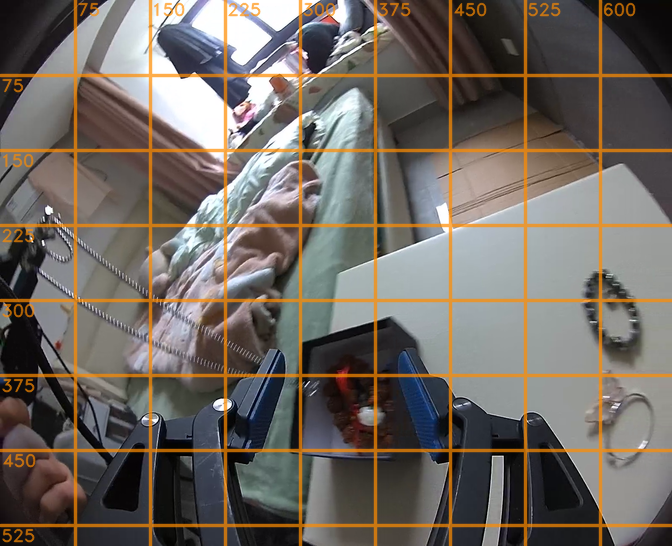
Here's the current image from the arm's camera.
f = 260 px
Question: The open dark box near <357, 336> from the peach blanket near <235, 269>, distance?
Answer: 0.335 meters

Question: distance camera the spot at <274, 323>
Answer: 0.407 meters

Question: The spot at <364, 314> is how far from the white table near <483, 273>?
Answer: 0.147 meters

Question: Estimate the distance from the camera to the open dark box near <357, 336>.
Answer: 0.234 meters

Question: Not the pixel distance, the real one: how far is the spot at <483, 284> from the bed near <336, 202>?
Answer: 0.381 meters

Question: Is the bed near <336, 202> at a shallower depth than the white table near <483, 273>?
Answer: no

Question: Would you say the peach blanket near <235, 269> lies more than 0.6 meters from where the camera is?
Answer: no

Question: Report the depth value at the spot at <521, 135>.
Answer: 0.800 meters

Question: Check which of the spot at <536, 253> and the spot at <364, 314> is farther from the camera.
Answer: the spot at <364, 314>

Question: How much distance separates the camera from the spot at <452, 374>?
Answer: 0.205 meters

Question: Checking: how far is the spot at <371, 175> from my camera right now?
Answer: 0.691 meters

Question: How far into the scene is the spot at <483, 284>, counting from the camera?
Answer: 0.226 meters

